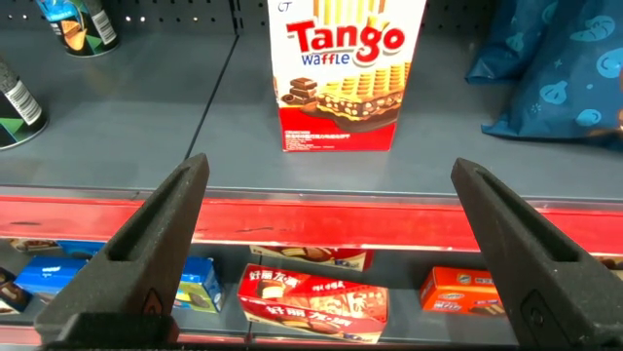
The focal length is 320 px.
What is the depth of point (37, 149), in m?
0.287
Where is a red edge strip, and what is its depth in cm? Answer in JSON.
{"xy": [265, 222], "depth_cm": 25.5}
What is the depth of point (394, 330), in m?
0.567
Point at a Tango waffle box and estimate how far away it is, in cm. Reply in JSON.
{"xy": [343, 40], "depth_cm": 21.5}
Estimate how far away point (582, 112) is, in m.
0.245
